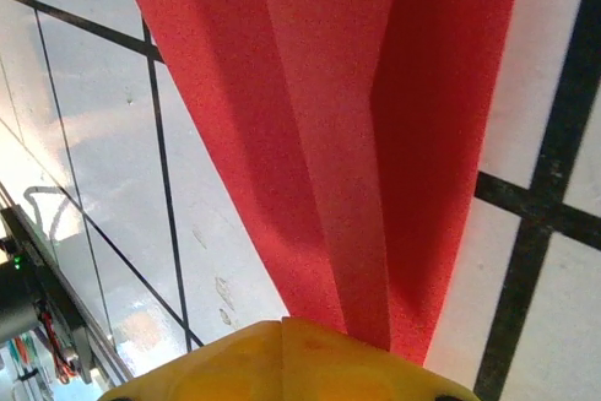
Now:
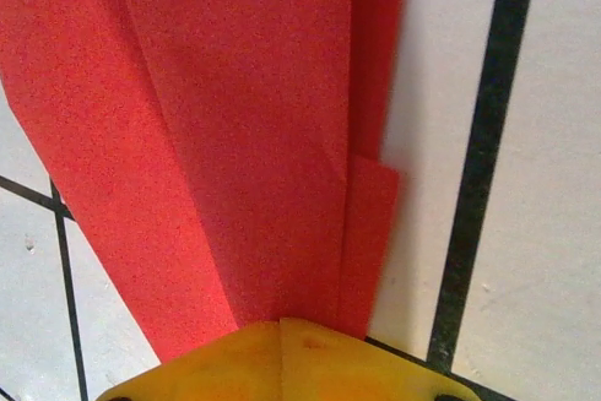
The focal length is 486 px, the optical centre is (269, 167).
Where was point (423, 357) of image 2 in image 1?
[526, 185]
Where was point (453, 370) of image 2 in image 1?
[566, 202]
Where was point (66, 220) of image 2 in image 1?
[156, 63]
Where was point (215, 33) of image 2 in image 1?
out of view
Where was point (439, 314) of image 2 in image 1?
[554, 119]
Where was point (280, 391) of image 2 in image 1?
on the gripper
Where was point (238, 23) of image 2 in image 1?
out of view
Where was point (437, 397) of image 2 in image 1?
on the gripper
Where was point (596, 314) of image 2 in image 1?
out of view
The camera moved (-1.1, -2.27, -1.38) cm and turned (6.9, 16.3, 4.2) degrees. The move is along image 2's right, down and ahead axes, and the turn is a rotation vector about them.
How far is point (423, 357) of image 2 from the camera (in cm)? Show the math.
In image 1: (526, 185)
Lens distortion: small
With the camera's turn undone = (526, 185) rotated by (-6.9, -16.3, -4.2) degrees = (373, 227)
Parallax in y = 227 − 357 = -130 px
Pixels from centre = 227 − 167 = 60 px
Depth = (focal length × move down − pixels from centre × move ahead) ÷ parallax = (486 × (-2.27) − 60 × (-1.38)) ÷ (-130) = (-1103.22 − (-82.8)) ÷ (-130) = -1020.42 ÷ (-130) = 7.8 cm
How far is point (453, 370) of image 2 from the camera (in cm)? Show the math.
In image 1: (566, 202)
Lens distortion: small
With the camera's turn undone = (566, 202) rotated by (-6.9, -16.3, -4.2) degrees = (406, 239)
Parallax in y = 239 − 370 = -131 px
Pixels from centre = 239 − 167 = 72 px
Depth = (focal length × move down − pixels from centre × move ahead) ÷ parallax = (486 × (-2.27) − 72 × (-1.38)) ÷ (-131) = (-1103.22 − (-99.36)) ÷ (-131) = -1003.86 ÷ (-131) = 7.7 cm
